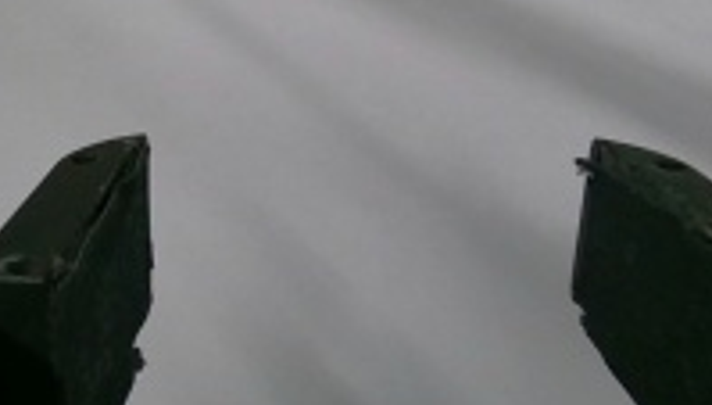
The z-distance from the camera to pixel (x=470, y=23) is 21.2 centimeters.
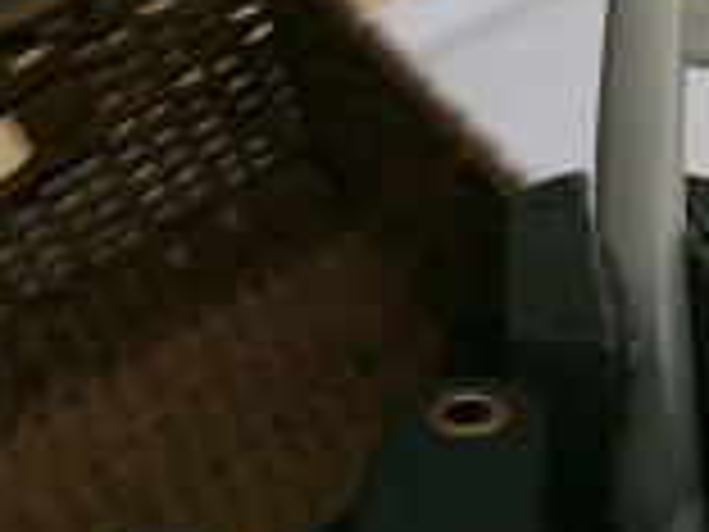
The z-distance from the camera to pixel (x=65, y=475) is 34.4 centimeters.
